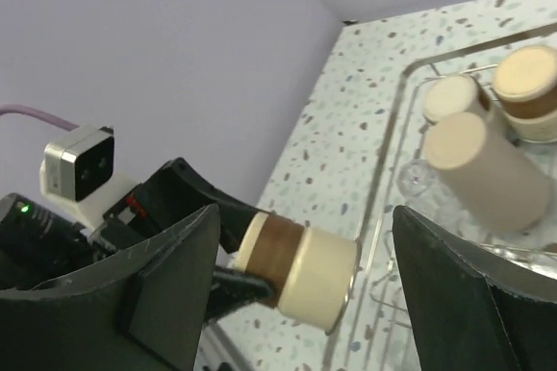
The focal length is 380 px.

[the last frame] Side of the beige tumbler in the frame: right.
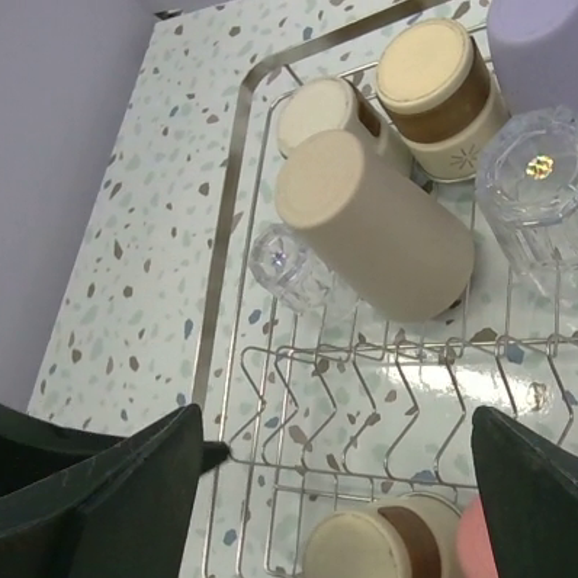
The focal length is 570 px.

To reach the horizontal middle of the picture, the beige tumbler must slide left.
